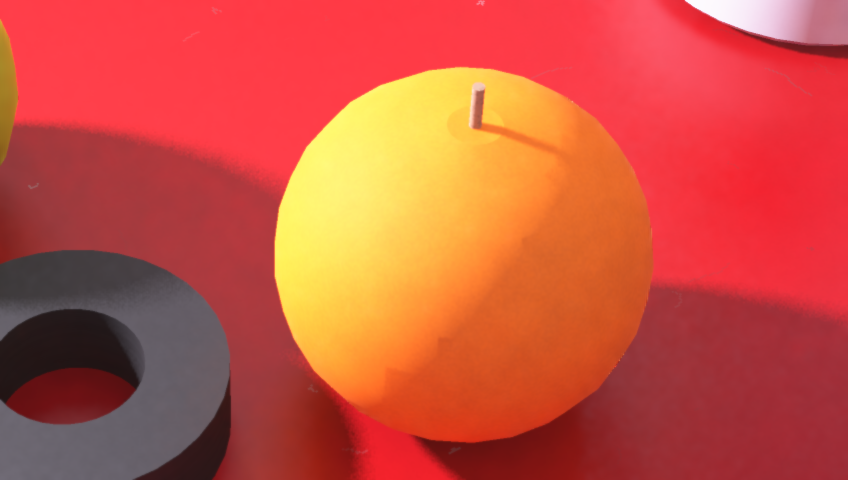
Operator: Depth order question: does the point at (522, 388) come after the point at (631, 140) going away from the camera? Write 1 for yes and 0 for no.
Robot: 0
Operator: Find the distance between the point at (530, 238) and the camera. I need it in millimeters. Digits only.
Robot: 416
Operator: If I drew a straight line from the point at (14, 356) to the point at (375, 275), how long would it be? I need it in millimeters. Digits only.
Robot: 91
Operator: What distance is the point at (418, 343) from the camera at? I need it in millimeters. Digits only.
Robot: 418
